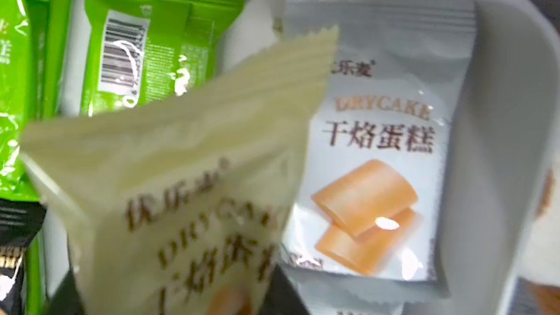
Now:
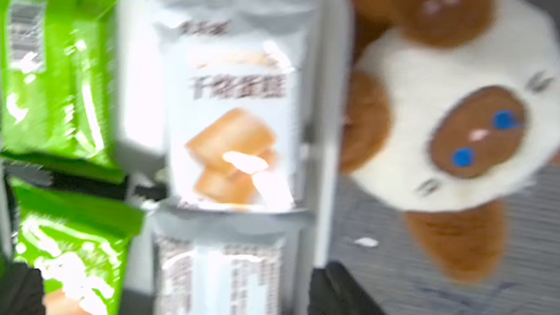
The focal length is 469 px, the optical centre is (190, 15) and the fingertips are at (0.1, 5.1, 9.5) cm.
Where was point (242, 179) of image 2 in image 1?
[372, 239]
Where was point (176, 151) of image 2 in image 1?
[301, 202]
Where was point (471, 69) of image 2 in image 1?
out of view
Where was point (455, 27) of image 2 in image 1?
out of view
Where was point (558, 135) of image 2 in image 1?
out of view
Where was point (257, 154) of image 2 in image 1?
[394, 213]
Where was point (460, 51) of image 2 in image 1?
out of view
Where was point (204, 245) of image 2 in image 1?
[315, 310]
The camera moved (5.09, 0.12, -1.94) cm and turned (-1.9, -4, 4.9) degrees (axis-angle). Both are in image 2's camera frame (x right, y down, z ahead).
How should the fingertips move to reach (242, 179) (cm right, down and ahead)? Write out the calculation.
Same point in image 1: (372, 239)
Lens distortion: small
Corrected for the turn = (372, 239) rotated by (1.9, 4, -4.9) degrees = (426, 209)
Disparity in x = 426 - 242 = 184 px
Pixels from centre = 426 - 190 = 236 px
Depth = (focal length * move right - pixels from centre * move ahead) / disparity = (469 * 5.09 - 236 * (-1.94)) / 184 = (2387.21 - (-457.84)) / 184 = 2845.05 / 184 = 15.5 cm
Right of the camera ~ 1.7 cm
Down from the camera ~ 5.0 cm
Offset = (right, down, depth) - fingertips = (1.7, 5.0, 15.5) - (0.1, 5.1, 9.5) = (1.6, -0.1, 6.0) cm
If I closed now, would that point be between the fingertips? no
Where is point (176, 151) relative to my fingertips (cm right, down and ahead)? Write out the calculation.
Same point in image 1: (301, 202)
Lens distortion: small
Corrected for the turn = (301, 202) rotated by (1.9, 4, -4.9) degrees = (350, 176)
Disparity in x = 350 - 176 = 174 px
Pixels from centre = 350 - 190 = 160 px
Depth = (focal length * move right - pixels from centre * move ahead) / disparity = (469 * 5.09 - 160 * (-1.94)) / 174 = (2387.21 - (-310.4)) / 174 = 2697.61 / 174 = 15.5 cm
Right of the camera ~ -0.5 cm
Down from the camera ~ 4.2 cm
Offset = (right, down, depth) - fingertips = (-0.5, 4.2, 15.5) - (0.1, 5.1, 9.5) = (-0.6, -0.9, 6.0) cm
If I closed now, would that point be between the fingertips? no
